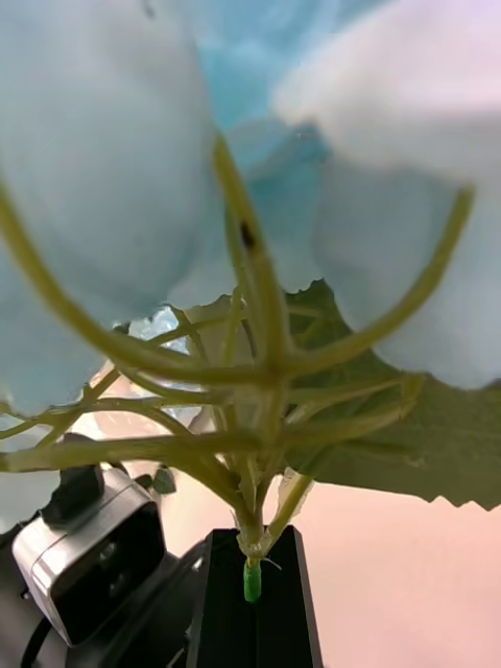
Let me know the depth of the surface at (x=167, y=507). Answer in a sentence.
Answer: The camera sees the surface at (x=167, y=507) at a depth of 58.3 cm.
Estimate depth: the surface at (x=325, y=593). Answer in a sentence.
Answer: Along the camera's viewing axis, the surface at (x=325, y=593) is 37.0 cm out.
Measure how far the surface at (x=436, y=605) and the surface at (x=325, y=593) are from each other. Answer in a sentence.
Answer: Measured in 3D, the distance from the surface at (x=436, y=605) to the surface at (x=325, y=593) is 10.1 cm.
distance from camera to the surface at (x=436, y=605)? Tell me briefly.
Answer: The surface at (x=436, y=605) is at a depth of 30.5 cm.
The surface at (x=337, y=553) is how far from the camera? Answer in a sentence.
Answer: The surface at (x=337, y=553) has a depth from the camera of 37.7 cm.
So how far is the surface at (x=337, y=553) from the surface at (x=167, y=507)? Answer in a sentence.
Answer: The vector from the surface at (x=337, y=553) to the surface at (x=167, y=507) has a length of 28.8 cm.
The surface at (x=379, y=579) closer than the surface at (x=167, y=511)? Return a boolean.
Answer: true
Estimate depth: the surface at (x=448, y=601). Answer in a sentence.
Answer: The camera sees the surface at (x=448, y=601) at a depth of 30.1 cm.
